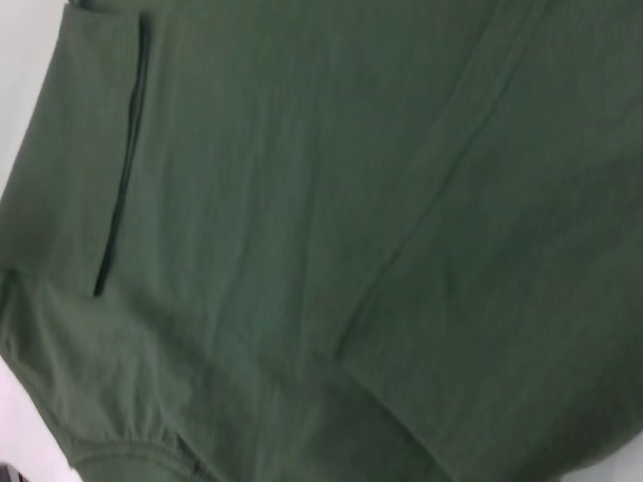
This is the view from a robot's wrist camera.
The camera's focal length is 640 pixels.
[request] Along the viewing direction, how far away is the point at (x=607, y=198)? Measure in cm. Answer in a sentence.
[reply] The image puts the point at (x=607, y=198) at a depth of 23.5cm.
[request] please estimate depth for the cloth located at (x=355, y=235)
Measure in cm. Answer in a sentence.
[reply] The distance from the camera to the cloth located at (x=355, y=235) comes out to 29.9cm.
[request] Looking from the camera, how much further away is the folded sleeve located at (x=92, y=151) than the point at (x=514, y=169)? Measure in cm. Answer in a sentence.
[reply] Taking the point at (x=514, y=169) as the reference, the folded sleeve located at (x=92, y=151) is farther away by 18.1cm.
[request] Estimate how far from the lens the point at (x=631, y=335) is. Measure in cm. Answer in a sentence.
[reply] Measured from the camera, the point at (x=631, y=335) is 22.2cm away.
[request] Depth ordering question: the point at (x=195, y=415) in front of the point at (x=567, y=392) relative to the camera? (yes/no)
[reply] no
[request] From this vantage point, how far off is the point at (x=578, y=243)? Measure in cm. Answer in a sentence.
[reply] Relative to the camera, the point at (x=578, y=243) sits at a depth of 23.9cm.
[request] What distance is the point at (x=131, y=427) from the camera at? Measure in cm. Answer in a sentence.
[reply] The distance from the camera to the point at (x=131, y=427) is 36.8cm.
